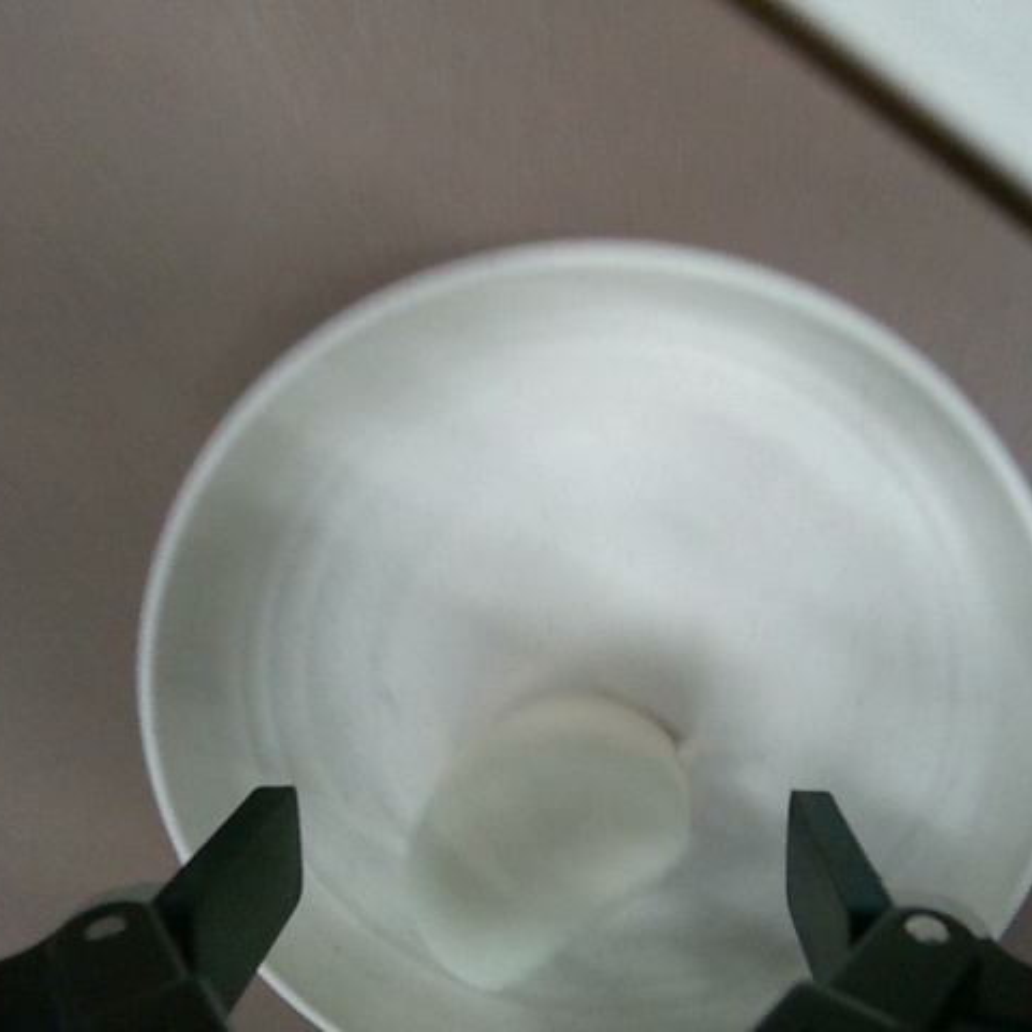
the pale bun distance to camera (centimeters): 19
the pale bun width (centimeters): 5
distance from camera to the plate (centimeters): 18
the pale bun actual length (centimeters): 7
